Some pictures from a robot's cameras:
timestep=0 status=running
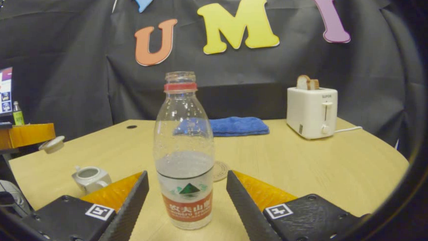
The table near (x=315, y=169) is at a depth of 28.3 cm.
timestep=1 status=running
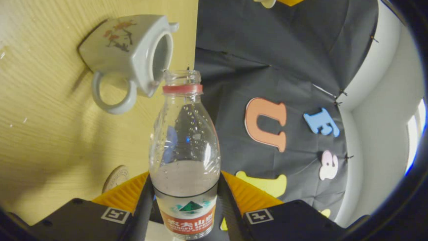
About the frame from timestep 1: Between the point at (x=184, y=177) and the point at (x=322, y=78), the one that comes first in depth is the point at (x=184, y=177).
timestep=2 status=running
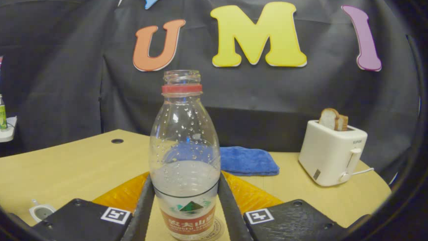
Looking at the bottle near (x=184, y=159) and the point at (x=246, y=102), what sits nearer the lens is the bottle near (x=184, y=159).
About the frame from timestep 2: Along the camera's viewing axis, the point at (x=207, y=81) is 64.8 cm out.
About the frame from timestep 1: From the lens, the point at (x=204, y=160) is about 11.4 cm away.
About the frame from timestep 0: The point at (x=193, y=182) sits 14.9 cm from the camera.
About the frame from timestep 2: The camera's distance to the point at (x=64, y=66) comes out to 64.1 cm.
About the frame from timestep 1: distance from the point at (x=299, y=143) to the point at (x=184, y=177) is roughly 86.7 cm
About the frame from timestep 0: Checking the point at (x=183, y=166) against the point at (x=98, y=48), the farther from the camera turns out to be the point at (x=98, y=48).
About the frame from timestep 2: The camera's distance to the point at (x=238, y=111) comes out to 62.1 cm.
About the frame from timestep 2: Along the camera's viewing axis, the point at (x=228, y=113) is 63.8 cm out.
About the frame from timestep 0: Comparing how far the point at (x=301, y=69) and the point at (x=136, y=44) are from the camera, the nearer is the point at (x=301, y=69).
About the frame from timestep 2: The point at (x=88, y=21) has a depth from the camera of 63.9 cm.
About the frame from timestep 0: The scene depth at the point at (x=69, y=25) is 66.2 cm.
